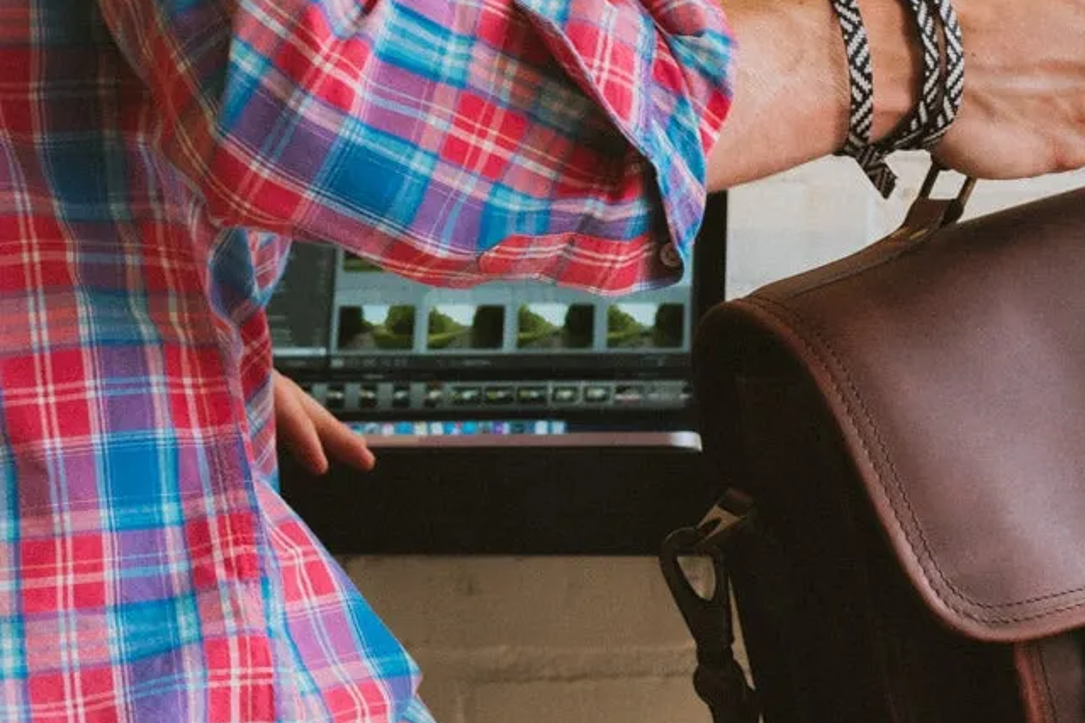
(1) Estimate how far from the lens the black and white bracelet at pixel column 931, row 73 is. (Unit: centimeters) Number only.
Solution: 96.4
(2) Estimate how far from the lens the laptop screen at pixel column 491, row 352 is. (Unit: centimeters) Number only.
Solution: 128.7
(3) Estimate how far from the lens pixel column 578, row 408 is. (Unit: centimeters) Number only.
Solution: 127.5
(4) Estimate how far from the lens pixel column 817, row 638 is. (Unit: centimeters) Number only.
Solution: 107.3
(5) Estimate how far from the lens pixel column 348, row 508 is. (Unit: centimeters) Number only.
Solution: 113.9
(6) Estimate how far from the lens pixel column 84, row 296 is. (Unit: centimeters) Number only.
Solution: 87.5
